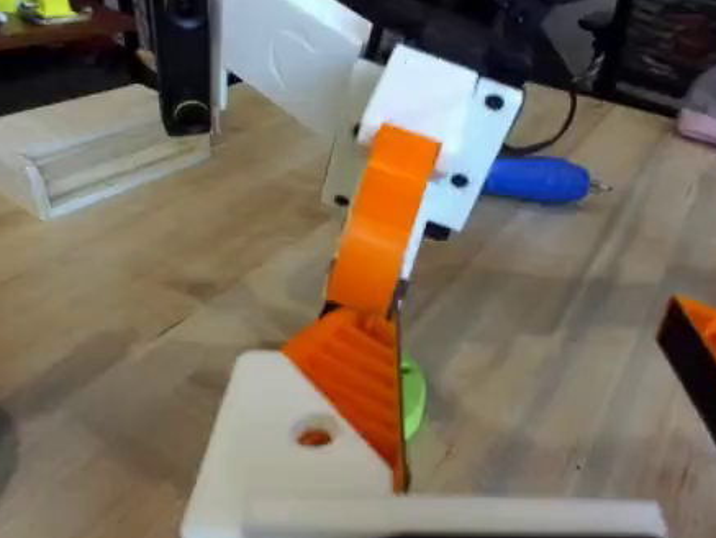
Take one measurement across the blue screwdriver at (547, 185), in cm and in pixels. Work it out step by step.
Real size ≈ 4.6 cm
Endpoints: (545, 204), (551, 158)
Size in pixels = √((551 - 545)² + (204 - 158)²) = 46 px
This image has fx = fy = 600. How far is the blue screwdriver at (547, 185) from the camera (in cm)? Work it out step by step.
Depth = focal length × real size / size in pixels = 600 × 4.6 / 46 = 60.0 cm
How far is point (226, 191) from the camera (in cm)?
59.8
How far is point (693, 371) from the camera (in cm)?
15.0
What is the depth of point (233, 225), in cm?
54.8
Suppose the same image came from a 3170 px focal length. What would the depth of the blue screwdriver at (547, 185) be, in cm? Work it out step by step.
Depth = focal length × real size / size in pixels = 3170 × 4.6 / 46 = 317.0 cm
